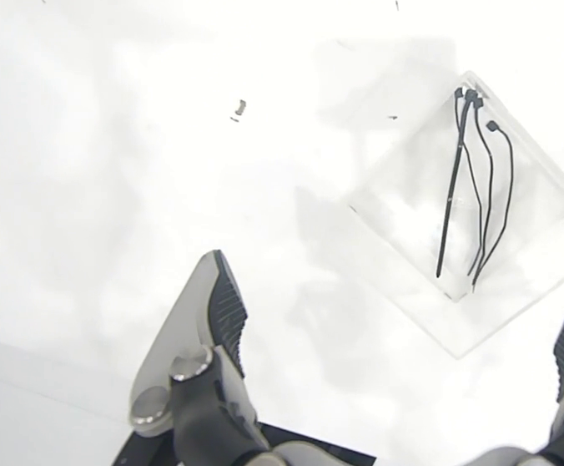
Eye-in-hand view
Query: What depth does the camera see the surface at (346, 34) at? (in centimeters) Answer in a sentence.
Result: The z-distance from the camera to the surface at (346, 34) is 17 cm.
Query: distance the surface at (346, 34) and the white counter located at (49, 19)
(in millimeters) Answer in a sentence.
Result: The distance of the surface at (346, 34) from the white counter located at (49, 19) is about 143 mm.
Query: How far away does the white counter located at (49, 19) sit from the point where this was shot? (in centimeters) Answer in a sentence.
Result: Seen from the camera, the white counter located at (49, 19) lies at a depth of 22 cm.
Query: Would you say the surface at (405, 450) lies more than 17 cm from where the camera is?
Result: yes
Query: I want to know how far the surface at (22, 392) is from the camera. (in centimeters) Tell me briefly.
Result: The depth of the surface at (22, 392) is 159 cm.
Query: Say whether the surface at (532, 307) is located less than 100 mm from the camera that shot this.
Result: no
